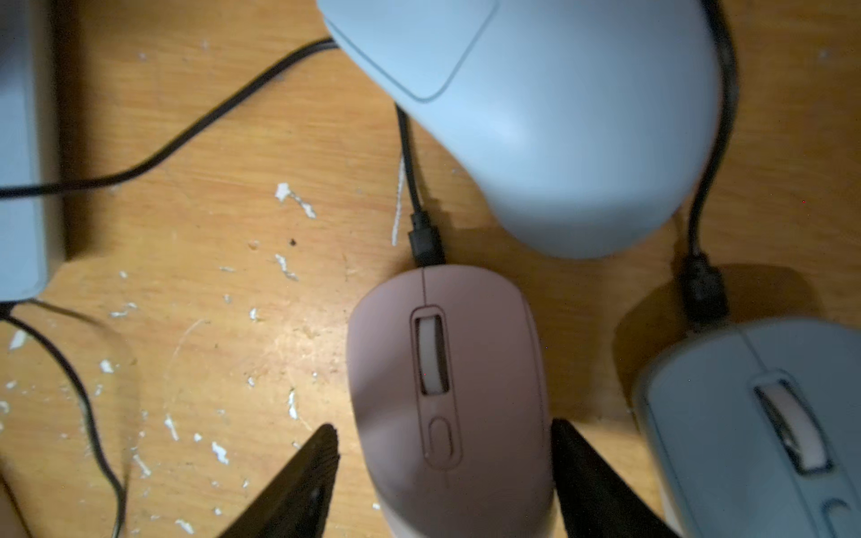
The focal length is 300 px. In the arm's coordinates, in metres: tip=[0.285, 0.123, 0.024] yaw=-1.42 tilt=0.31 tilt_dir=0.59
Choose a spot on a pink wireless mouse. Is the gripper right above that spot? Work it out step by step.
Pink wireless mouse: at (473, 497)
Spot straight below the gripper: (437, 437)
Error right in the picture ~ 0.012 m
Error up in the picture ~ 0.004 m
Picture right, in the arm's axes = (cos(yaw), sin(yaw)) = (cos(-1.42), sin(-1.42)) = (0.150, -0.989)
Picture up, in the arm's axes = (-sin(yaw), cos(yaw)) = (0.989, 0.150)
Move = error right * picture right + error up * picture up = 0.012 * (0.150, -0.989) + 0.004 * (0.989, 0.150) = (0.006, -0.011) m
New position = tip + move = (0.285, 0.123) + (0.006, -0.011) = (0.291, 0.112) m
Distance to move = sqrt(0.006**2 + (-0.011)**2) = 0.013 m
Lined up (within 0.02 m)? 0.013 < 0.02, so yes
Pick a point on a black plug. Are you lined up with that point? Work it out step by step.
Black plug: at (701, 281)
Spot straight below the gripper: (437, 437)
Error right in the picture ~ 0.075 m
Error up in the picture ~ 0.048 m
Picture right, in the arm's axes = (cos(yaw), sin(yaw)) = (cos(-1.42), sin(-1.42)) = (0.150, -0.989)
Picture up, in the arm's axes = (-sin(yaw), cos(yaw)) = (0.989, 0.150)
Move = error right * picture right + error up * picture up = 0.075 * (0.150, -0.989) + 0.048 * (0.989, 0.150) = (0.059, -0.067) m
New position = tip + move = (0.285, 0.123) + (0.059, -0.067) = (0.344, 0.056) m
Distance to move = sqrt(0.059**2 + (-0.067)**2) = 0.089 m
Lined up (within 0.02 m)? 0.089 >= 0.02, so no
